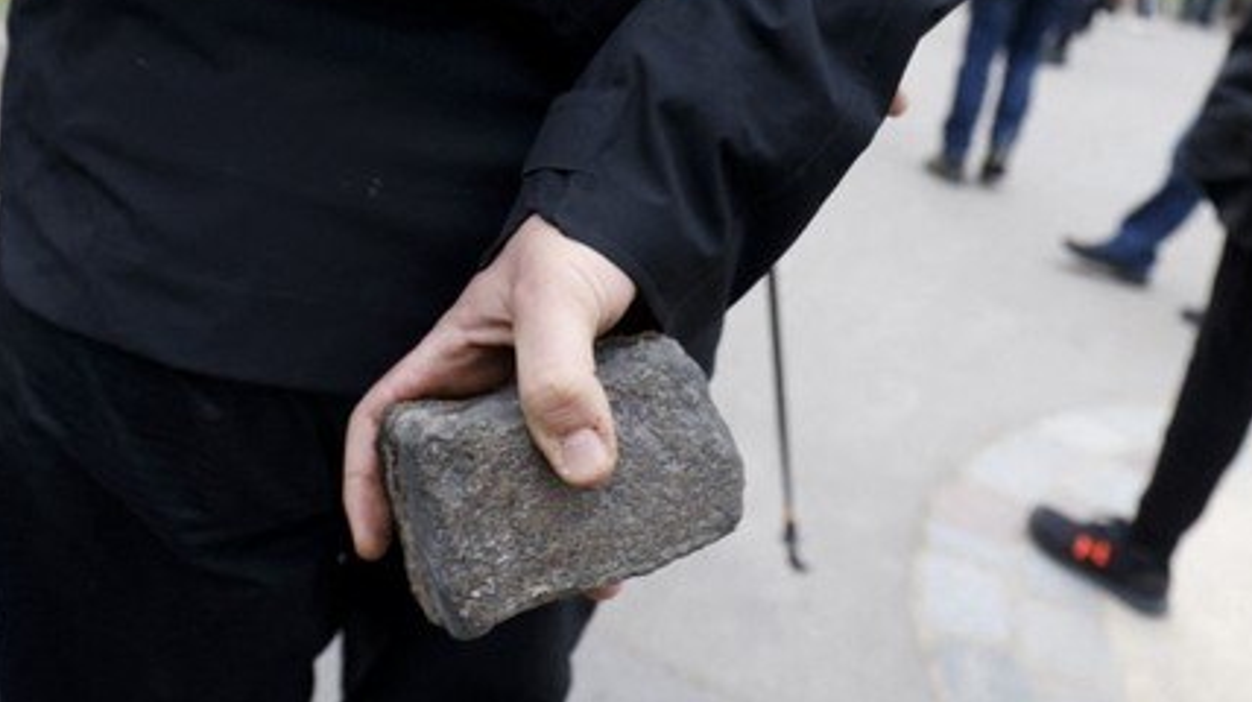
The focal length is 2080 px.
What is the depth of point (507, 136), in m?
1.963
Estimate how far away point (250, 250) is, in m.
1.939
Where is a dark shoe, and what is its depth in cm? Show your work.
Pixel: (1104, 557)
Opposite edges: (1034, 516), (1165, 595)
Span in the image = sqrt((1165 - 1034)^2 + (595 - 516)^2) = 153 px
True span ≈ 28.2 cm
Depth = focal length * true span / span in the image = 2080 * 28.2 / 153 = 383.4 cm
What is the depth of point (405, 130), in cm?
193.6
